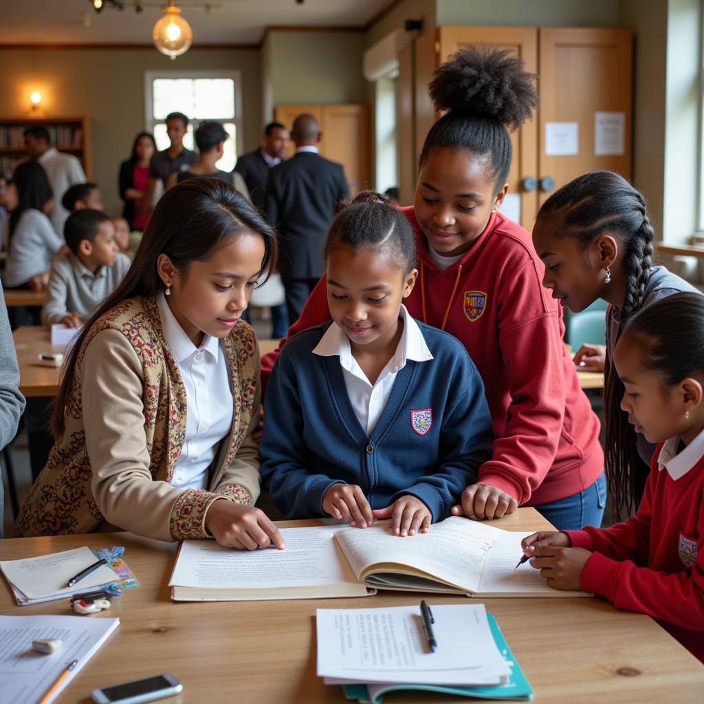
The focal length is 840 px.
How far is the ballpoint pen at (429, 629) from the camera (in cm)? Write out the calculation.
Edges: (424, 600), (433, 653)
True span across the line of sight ≈ 6.3 cm
Span in pixels = √((433 − 424)² + (653 − 600)²) = 54 px
Depth = focal length × true span / span in pixels = 840 × 6.3 / 54 = 98.0 cm
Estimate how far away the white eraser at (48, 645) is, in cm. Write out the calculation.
Edges: (31, 645), (61, 645)
True span across the line of sight ≈ 3.5 cm
Span in pixels = 61 − 31 = 30 px
Depth = focal length × true span / span in pixels = 840 × 3.5 / 30 = 98.0 cm
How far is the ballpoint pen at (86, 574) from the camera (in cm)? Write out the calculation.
Edges: (67, 585), (106, 559)
True span across the line of sight ≈ 6.6 cm
Span in pixels = √((106 − 67)² + (585 − 559)²) = 47 px
Depth = focal length × true span / span in pixels = 840 × 6.6 / 47 = 118.0 cm
